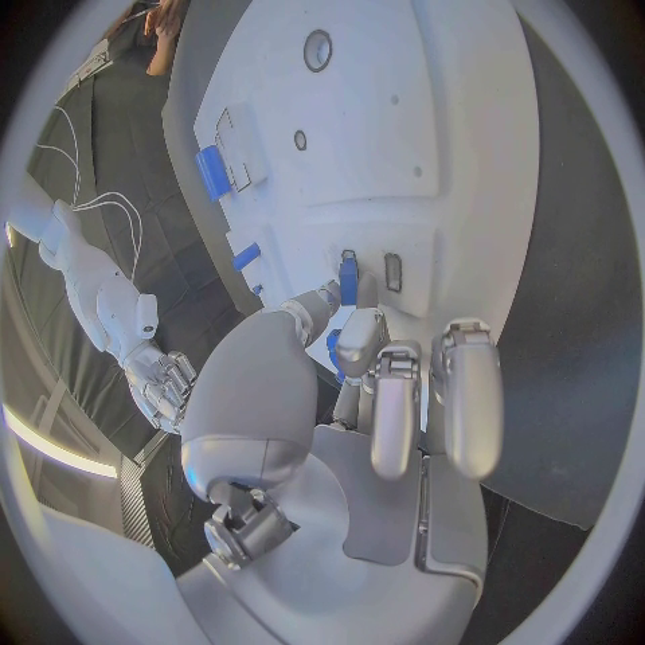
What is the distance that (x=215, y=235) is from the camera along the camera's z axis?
39.2 cm

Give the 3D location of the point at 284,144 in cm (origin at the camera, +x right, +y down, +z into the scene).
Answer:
(-3.3, -11.5, 11.5)

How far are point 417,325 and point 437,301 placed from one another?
27 millimetres

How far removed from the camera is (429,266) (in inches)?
3.75

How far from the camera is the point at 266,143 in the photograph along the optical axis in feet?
0.416

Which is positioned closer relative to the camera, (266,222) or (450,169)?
(450,169)

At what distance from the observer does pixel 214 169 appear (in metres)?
0.180

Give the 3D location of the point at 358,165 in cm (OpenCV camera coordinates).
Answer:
(1.9, -7.5, 9.0)

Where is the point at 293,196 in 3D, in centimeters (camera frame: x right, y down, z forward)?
(-2.8, -9.2, 14.4)

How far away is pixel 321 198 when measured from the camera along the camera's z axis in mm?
120

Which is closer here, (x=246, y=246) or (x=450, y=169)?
(x=450, y=169)

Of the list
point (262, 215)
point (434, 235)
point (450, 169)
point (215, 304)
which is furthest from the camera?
point (215, 304)

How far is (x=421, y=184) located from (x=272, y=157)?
0.131 m

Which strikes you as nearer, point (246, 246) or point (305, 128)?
point (305, 128)

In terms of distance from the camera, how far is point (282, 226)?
18.2cm

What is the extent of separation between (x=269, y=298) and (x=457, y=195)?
10.80 inches

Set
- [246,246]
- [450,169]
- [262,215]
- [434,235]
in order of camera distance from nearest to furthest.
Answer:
[450,169] < [434,235] < [262,215] < [246,246]

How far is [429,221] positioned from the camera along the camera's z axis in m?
0.086

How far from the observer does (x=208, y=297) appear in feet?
3.382

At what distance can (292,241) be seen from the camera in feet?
0.604

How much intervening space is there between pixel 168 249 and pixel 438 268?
45.00 inches

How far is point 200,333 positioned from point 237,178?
3.808ft

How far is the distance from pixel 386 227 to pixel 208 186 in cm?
23.5
